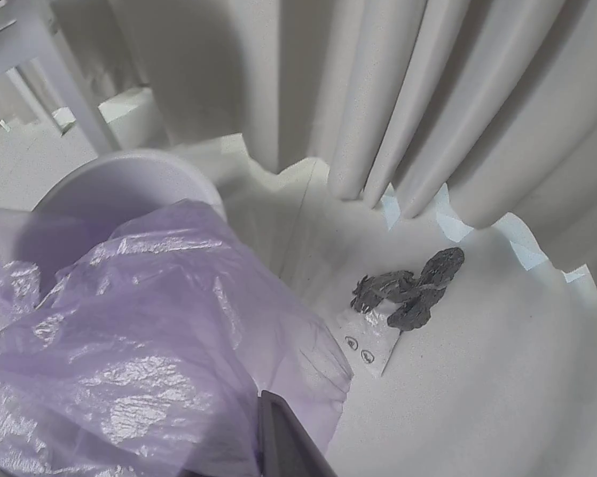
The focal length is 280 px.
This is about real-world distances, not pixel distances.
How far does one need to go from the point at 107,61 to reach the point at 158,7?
37.0 cm

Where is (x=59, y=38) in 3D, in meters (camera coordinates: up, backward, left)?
(0.191, -0.159, 0.207)

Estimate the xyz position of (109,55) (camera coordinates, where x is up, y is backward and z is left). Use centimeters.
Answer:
(46.5, -50.8, 44.4)

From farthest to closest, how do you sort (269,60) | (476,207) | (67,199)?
(476,207), (269,60), (67,199)

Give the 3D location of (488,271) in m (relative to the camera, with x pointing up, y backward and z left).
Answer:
(-0.061, -0.501, -0.382)

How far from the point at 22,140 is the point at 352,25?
0.937m

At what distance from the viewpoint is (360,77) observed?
0.314 metres

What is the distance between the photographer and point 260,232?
19.19 inches

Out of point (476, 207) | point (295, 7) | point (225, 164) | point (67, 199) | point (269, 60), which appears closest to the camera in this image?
point (67, 199)

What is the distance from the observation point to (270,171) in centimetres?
50.2

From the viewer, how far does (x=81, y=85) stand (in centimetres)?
20.7

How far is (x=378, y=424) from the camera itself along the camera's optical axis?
362 millimetres

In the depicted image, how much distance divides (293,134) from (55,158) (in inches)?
24.41

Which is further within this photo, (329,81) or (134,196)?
(329,81)

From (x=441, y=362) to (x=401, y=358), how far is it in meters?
0.075

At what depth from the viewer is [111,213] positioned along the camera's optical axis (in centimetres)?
28.7

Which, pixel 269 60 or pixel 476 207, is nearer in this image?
pixel 269 60

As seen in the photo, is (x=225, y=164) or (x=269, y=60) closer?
(x=269, y=60)

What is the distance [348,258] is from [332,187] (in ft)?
0.424

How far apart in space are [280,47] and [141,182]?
0.232 metres

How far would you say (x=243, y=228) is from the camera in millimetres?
493

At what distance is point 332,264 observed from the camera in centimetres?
47.2

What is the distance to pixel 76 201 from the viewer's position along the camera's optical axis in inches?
9.55
